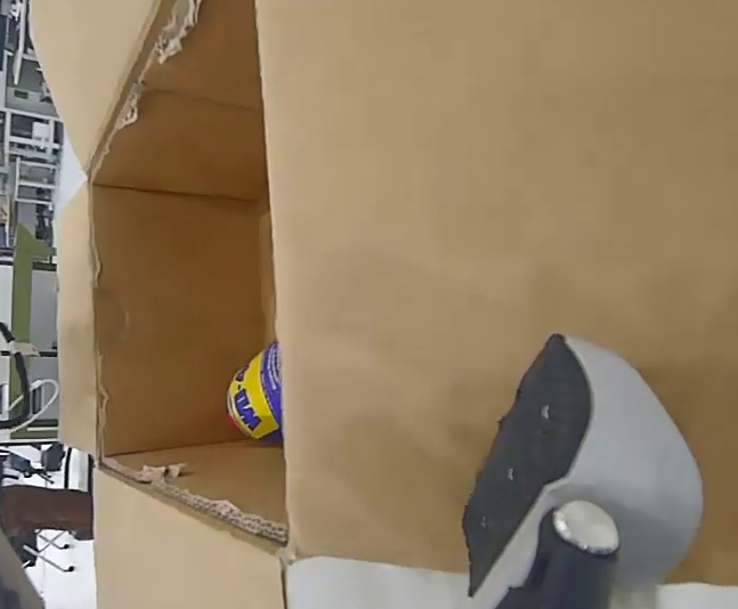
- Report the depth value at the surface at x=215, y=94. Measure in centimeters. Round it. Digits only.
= 31
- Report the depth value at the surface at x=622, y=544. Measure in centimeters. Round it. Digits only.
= 8
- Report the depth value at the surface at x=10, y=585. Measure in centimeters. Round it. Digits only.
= 7
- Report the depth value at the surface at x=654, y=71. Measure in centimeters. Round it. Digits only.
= 12
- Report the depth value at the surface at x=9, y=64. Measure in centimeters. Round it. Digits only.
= 385
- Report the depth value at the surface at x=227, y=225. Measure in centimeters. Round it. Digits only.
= 48
